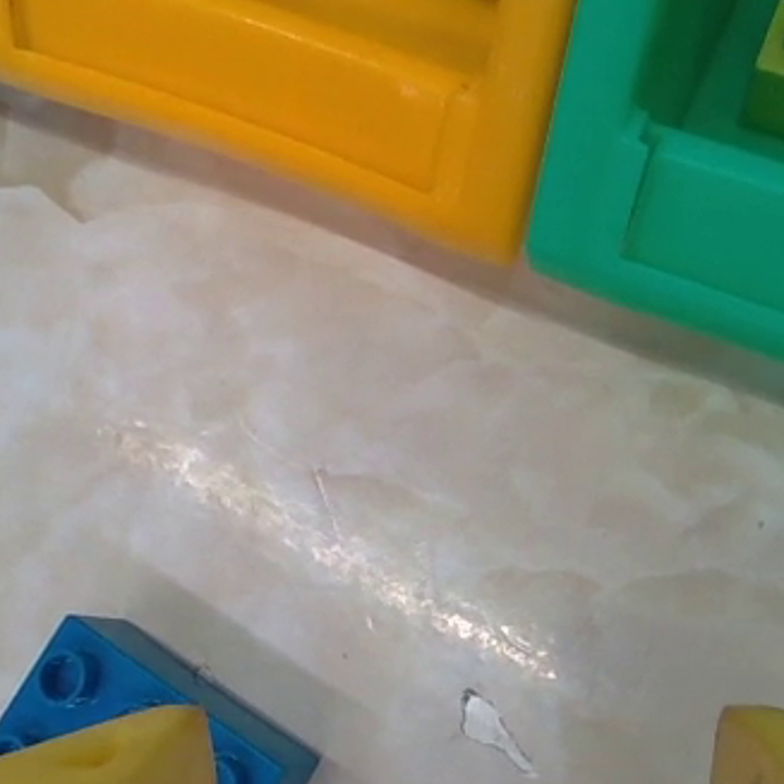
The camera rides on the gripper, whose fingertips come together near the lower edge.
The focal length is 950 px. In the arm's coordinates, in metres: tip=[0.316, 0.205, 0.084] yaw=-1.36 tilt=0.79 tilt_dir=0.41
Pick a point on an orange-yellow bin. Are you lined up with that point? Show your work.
Orange-yellow bin: pixel (269, 29)
Where the gripper would land, going straight down: (542, 735)
Offset right in the image ≈ -0.038 m
Offset up in the image ≈ 0.111 m
Image right, in the arm's axes = (cos(yaw), sin(yaw)) = (cos(-1.36), sin(-1.36)) = (0.209, -0.978)
Image up, in the arm's axes = (-sin(yaw), cos(yaw)) = (0.978, 0.209)
Move = offset right × image right + offset up × image up = -0.038 × (0.209, -0.978) + 0.111 × (0.978, 0.209) = (0.101, 0.060) m
New position = tip + move = (0.316, 0.205) + (0.101, 0.060) = (0.417, 0.265) m
Distance to move = √(0.101² + 0.060²) = 0.117 m
Lined up (within 0.02 m)? 0.117 ≥ 0.02, so no
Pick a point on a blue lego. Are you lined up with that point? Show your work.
Blue lego: pixel (109, 684)
Where the gripper would land, going straight down: (542, 735)
Offset right in the image ≈ -0.070 m
Offset up in the image ≈ 0.008 m
Image right, in the arm's axes = (cos(yaw), sin(yaw)) = (cos(-1.36), sin(-1.36)) = (0.209, -0.978)
Image up, in the arm's axes = (-sin(yaw), cos(yaw)) = (0.978, 0.209)
Move = offset right × image right + offset up × image up = -0.070 × (0.209, -0.978) + 0.008 × (0.978, 0.209) = (-0.007, 0.070) m
New position = tip + move = (0.316, 0.205) + (-0.007, 0.070) = (0.309, 0.275) m
Distance to move = √((-0.007)² + 0.070²) = 0.070 m
Lined up (within 0.02 m)? 0.070 ≥ 0.02, so no
